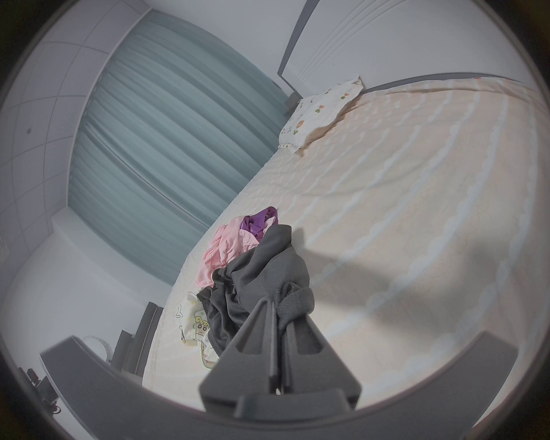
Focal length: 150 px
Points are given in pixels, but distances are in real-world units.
The direct distance between the spot at pixel [212, 277] and the spot at pixel [214, 244] works out to 9.8 centimetres.
From where the picture was taken, the spot at pixel [215, 183] is about 156.5 centimetres away.
The camera's distance to the spot at pixel [388, 117] comes out to 28.1 centimetres.
From the viewpoint of this photo, the spot at pixel [212, 277] is 36.9 centimetres away.
From the spot at pixel [214, 208] to the spot at pixel [382, 209] it is 175.3 centimetres.
Of the spot at pixel [214, 244] and the spot at pixel [382, 209], the one with the larger depth is the spot at pixel [214, 244].
The distance of the spot at pixel [215, 183] from the spot at pixel [163, 186] is about 65.0 centimetres.
The spot at pixel [214, 208] is at a depth of 170.3 centimetres.
